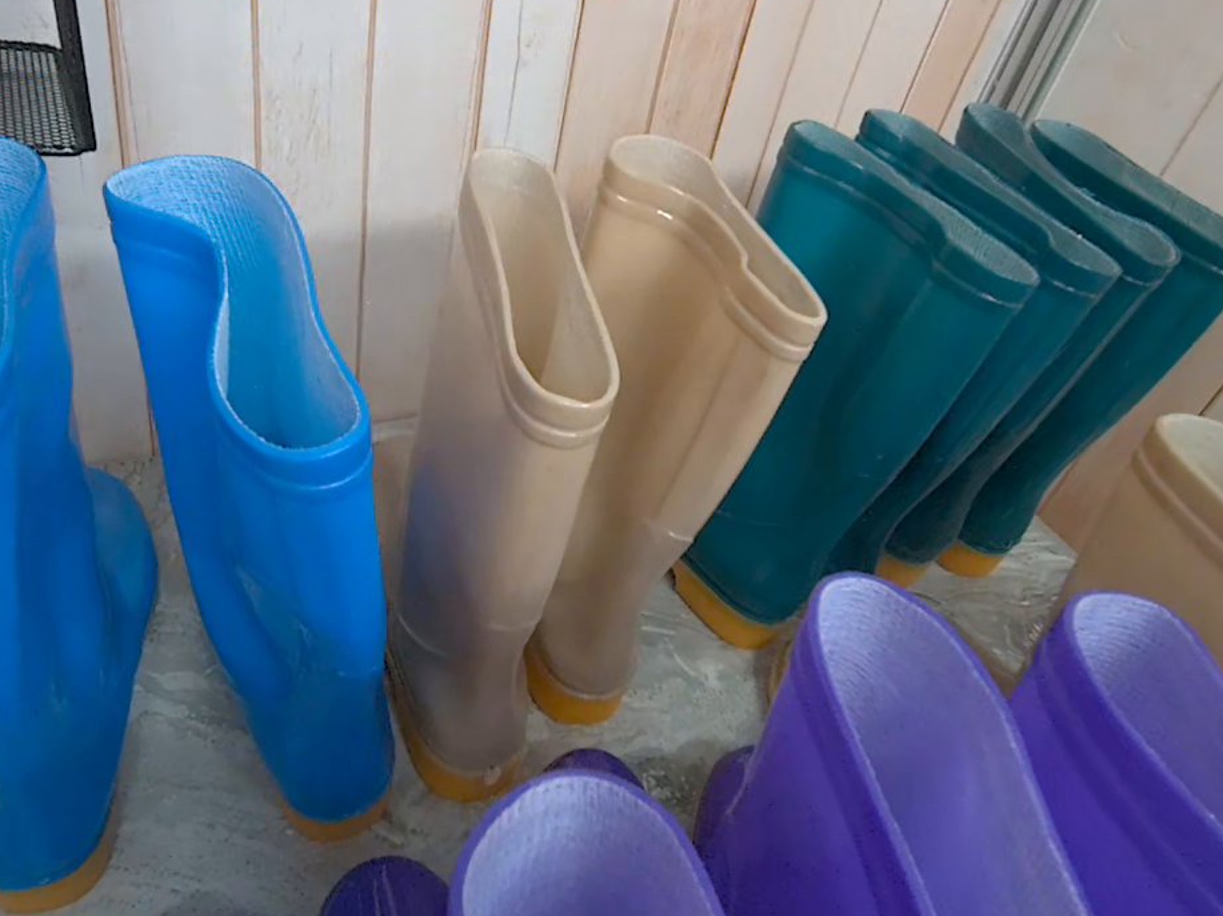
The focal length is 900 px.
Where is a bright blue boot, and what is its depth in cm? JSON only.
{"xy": [258, 499], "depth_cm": 25.7}
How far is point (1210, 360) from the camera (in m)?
0.676
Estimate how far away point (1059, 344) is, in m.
0.449
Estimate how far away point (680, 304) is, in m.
0.399
